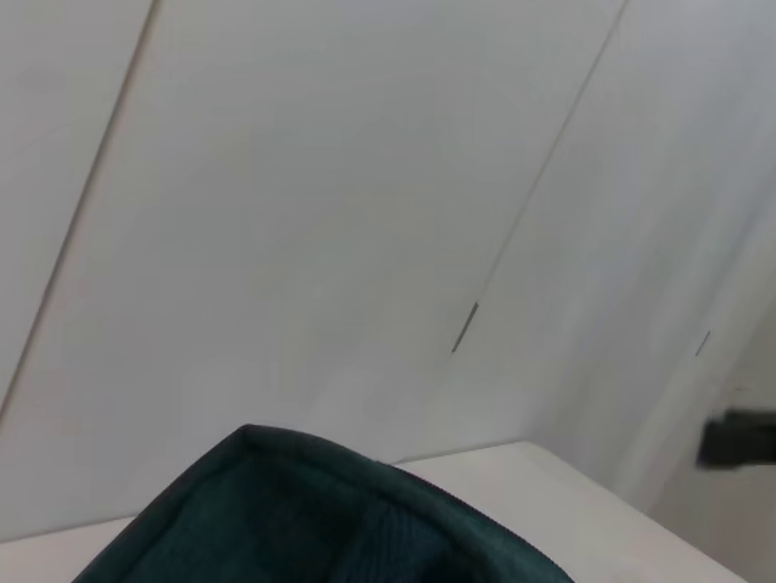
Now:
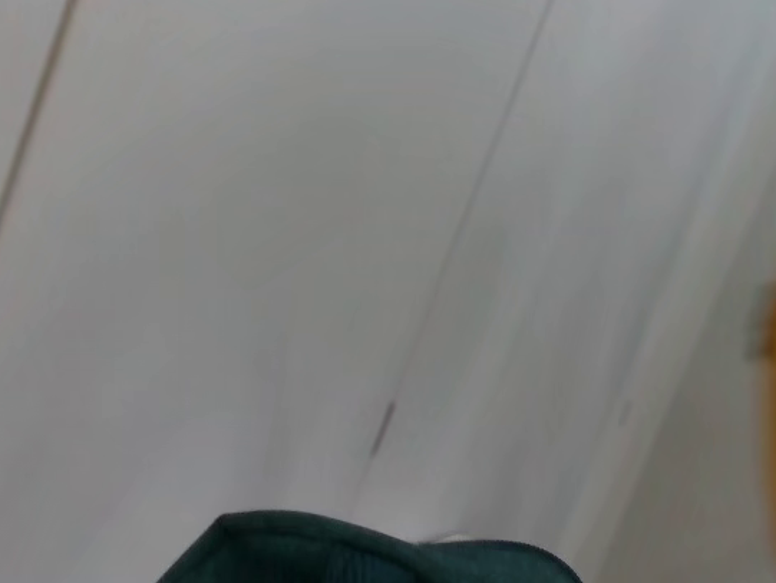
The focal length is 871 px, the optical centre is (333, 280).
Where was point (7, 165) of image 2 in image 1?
[142, 23]
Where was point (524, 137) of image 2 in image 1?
[636, 43]
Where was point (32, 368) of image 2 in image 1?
[149, 226]
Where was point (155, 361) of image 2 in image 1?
[259, 233]
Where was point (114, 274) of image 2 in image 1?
[229, 143]
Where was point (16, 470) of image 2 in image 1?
[129, 321]
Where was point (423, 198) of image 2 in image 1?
[528, 98]
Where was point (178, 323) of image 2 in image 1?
[283, 199]
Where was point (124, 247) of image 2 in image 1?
[240, 117]
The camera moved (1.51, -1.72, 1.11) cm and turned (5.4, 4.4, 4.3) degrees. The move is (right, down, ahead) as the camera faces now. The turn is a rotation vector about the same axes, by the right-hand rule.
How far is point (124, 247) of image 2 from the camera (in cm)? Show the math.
In image 1: (240, 117)
Lens distortion: small
With the camera's turn undone = (240, 117) rotated by (-5.4, -4.4, -4.3) degrees = (164, 209)
Parallax in x = 164 - 124 = 40 px
Pixels from centre = 164 - 333 = -169 px
Depth = (focal length * move right - pixels from centre * move ahead) / parallax = (871 * 1.51 - (-169) * 1.11) / 40 = (1315.21 - (-187.59)) / 40 = 1502.8 / 40 = 37.6 cm
